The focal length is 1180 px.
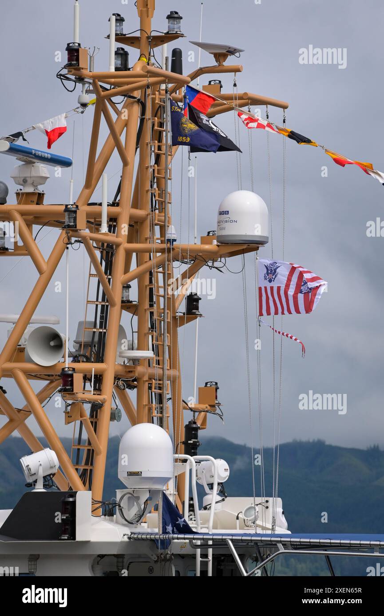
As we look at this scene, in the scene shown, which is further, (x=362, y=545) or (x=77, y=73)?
(x=77, y=73)

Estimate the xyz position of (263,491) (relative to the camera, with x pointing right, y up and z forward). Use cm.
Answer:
(156, -400, 2573)

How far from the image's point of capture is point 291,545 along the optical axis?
68.6ft

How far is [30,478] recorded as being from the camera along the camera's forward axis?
23469 mm

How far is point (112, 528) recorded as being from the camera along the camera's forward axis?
22719mm

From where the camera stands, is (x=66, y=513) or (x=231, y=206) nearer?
(x=66, y=513)

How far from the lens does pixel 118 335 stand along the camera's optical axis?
2786cm

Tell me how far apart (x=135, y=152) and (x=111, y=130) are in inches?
66.6

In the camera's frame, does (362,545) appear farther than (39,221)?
No

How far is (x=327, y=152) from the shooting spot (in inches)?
1127

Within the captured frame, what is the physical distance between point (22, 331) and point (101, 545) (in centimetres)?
649

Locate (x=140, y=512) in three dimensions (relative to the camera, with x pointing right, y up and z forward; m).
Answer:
(-1.01, -4.01, 23.14)

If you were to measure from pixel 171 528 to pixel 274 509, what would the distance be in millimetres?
3764

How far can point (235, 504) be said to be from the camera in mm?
27625

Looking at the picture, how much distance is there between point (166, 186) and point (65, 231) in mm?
2848

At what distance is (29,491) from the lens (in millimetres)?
22172

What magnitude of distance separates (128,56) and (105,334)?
6.69 m

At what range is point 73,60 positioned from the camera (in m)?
25.5

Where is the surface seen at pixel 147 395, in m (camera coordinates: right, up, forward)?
(-1.04, -2.07, 27.78)

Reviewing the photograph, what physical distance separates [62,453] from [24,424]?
2.74m

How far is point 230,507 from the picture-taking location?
27609 millimetres
